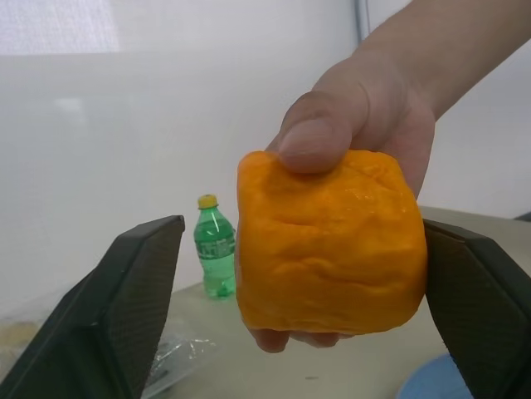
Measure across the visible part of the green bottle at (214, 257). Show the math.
Actual span ≈ 16.5 cm
Endpoints: (214, 195), (214, 298)
Apparent span = 298 − 195 = 103 px
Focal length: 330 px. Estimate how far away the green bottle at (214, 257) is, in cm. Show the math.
Distance from the camera = focal length × actual span / apparent span = 330 × 16.5 / 103 = 52.9 cm
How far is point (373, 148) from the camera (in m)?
0.147
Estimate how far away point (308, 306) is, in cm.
8.7
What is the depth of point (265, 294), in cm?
8.6
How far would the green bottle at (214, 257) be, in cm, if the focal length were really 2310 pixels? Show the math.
Distance from the camera = focal length × actual span / apparent span = 2310 × 16.5 / 103 = 370.0 cm
